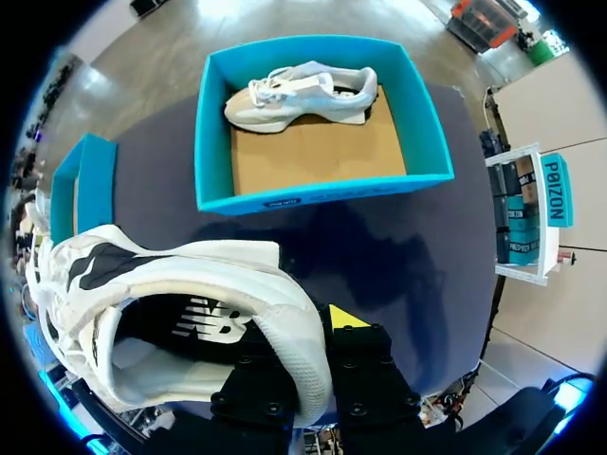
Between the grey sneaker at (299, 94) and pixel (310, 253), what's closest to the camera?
grey sneaker at (299, 94)
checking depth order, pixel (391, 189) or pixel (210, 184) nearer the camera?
pixel (210, 184)
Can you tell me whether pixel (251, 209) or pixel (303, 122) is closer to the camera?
pixel (251, 209)
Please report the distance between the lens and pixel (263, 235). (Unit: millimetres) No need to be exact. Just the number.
368
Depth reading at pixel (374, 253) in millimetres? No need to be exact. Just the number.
385
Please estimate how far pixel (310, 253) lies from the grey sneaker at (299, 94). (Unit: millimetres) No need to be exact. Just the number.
283
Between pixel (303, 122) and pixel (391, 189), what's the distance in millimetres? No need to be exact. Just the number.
219
